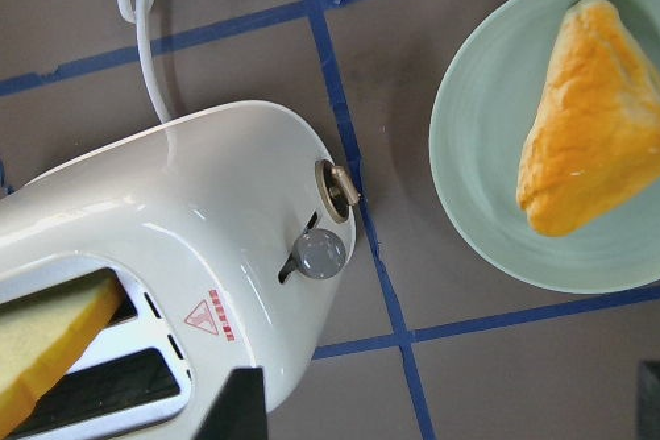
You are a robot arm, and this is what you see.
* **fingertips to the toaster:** 0.137 m.
